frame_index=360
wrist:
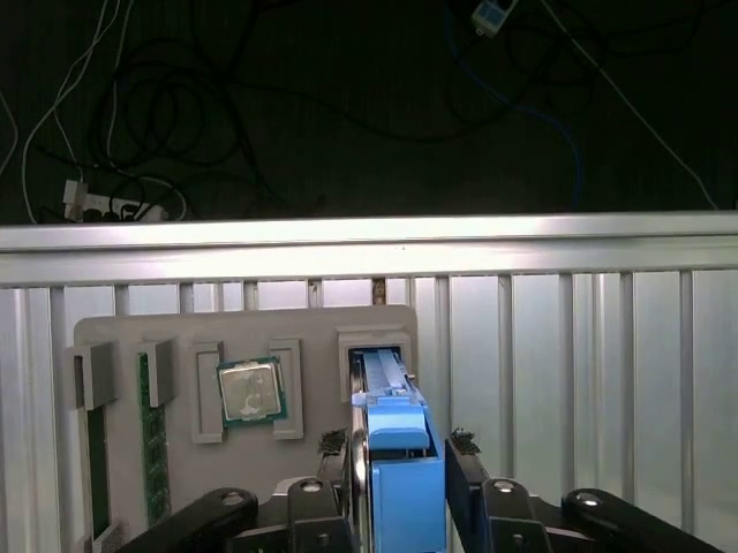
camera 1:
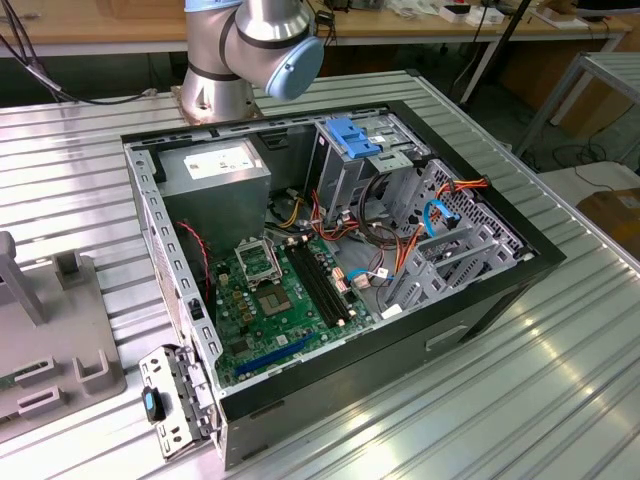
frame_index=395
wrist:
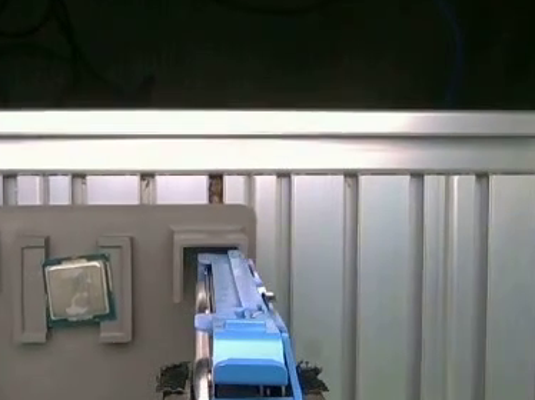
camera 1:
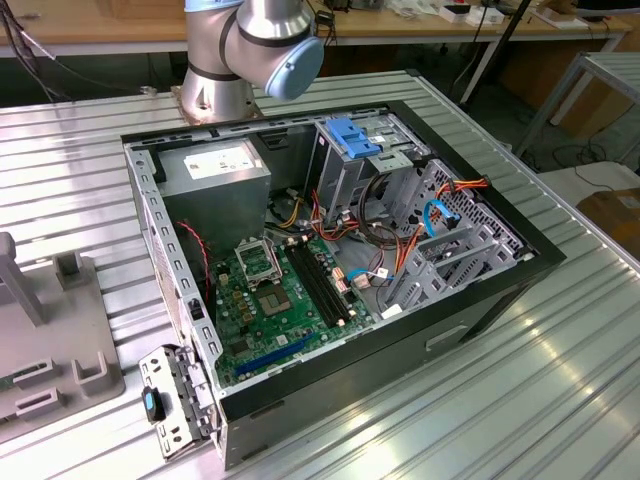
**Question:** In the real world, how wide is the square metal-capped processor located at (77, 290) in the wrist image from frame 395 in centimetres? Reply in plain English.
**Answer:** Approximately 3.5 centimeters.

